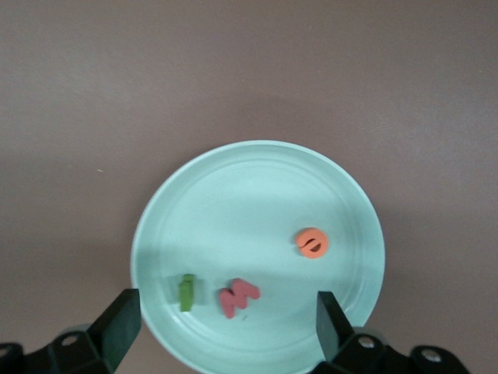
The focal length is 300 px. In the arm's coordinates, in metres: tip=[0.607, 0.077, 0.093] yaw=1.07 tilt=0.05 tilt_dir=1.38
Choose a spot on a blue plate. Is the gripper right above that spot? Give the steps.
Blue plate: at (222, 222)
Spot straight below the gripper: (231, 248)
Offset right in the picture ~ -0.007 m
Offset up in the picture ~ 0.023 m
Picture right, in the arm's axes = (cos(yaw), sin(yaw)) = (cos(1.07), sin(1.07)) = (0.480, 0.877)
Picture up, in the arm's axes = (-sin(yaw), cos(yaw)) = (-0.877, 0.480)
Move = offset right * picture right + offset up * picture up = -0.007 * (0.480, 0.877) + 0.023 * (-0.877, 0.480) = (-0.024, 0.005) m
Target = tip + move = (0.607, 0.077) + (-0.024, 0.005) = (0.583, 0.082) m
Length of the move = sqrt((-0.024)**2 + 0.005**2) = 0.025 m
Lined up (within 0.02 m)? 0.025 >= 0.02, so no
